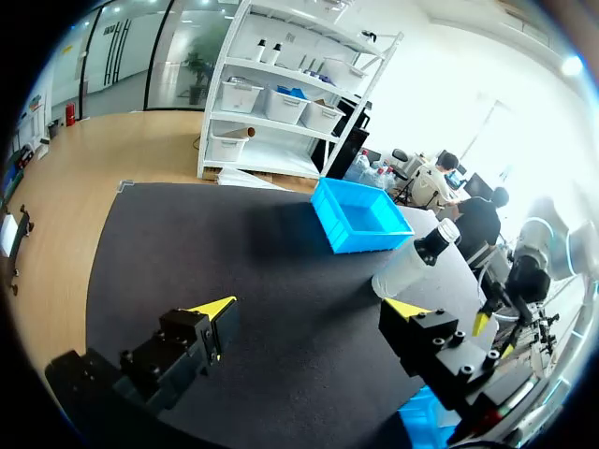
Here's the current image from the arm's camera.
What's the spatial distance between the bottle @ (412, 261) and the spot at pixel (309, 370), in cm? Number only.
24.3

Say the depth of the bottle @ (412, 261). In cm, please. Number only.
30.5

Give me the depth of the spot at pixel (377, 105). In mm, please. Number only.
1769

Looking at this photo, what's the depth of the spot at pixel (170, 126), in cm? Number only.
174.3

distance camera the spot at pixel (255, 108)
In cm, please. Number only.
129.0

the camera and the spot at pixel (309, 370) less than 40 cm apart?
yes

